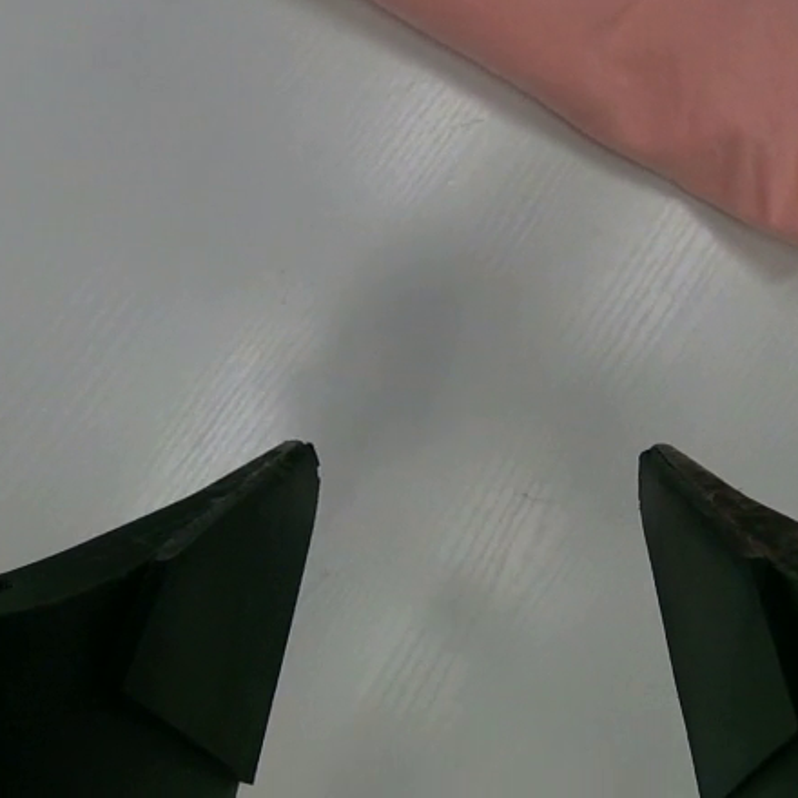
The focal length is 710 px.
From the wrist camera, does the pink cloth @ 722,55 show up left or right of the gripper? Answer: right
